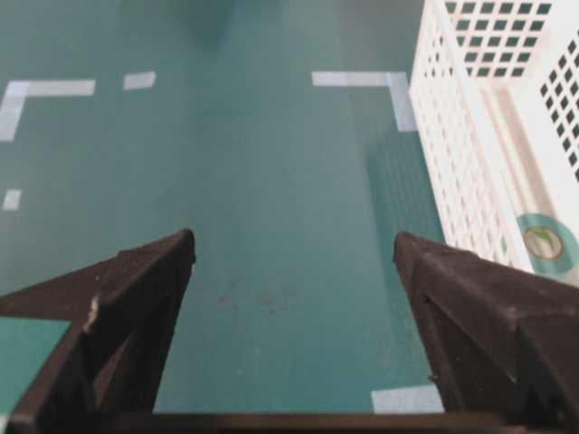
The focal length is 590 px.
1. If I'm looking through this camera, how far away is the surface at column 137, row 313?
approximately 11.0 cm
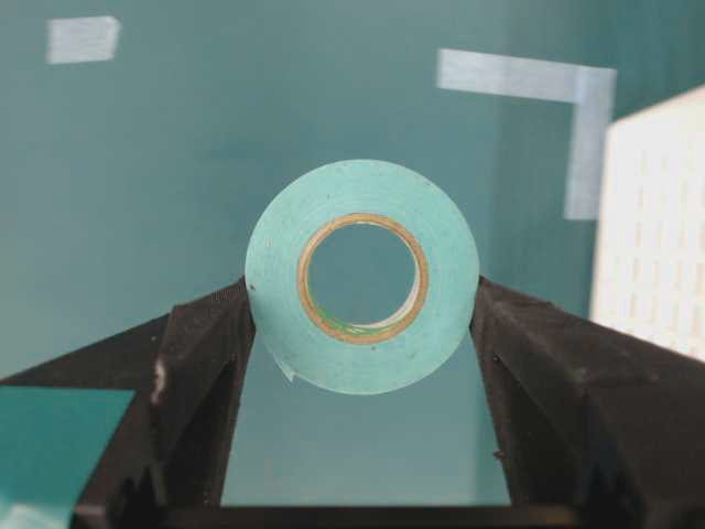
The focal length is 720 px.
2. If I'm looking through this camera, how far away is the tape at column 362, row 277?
approximately 33.0 cm
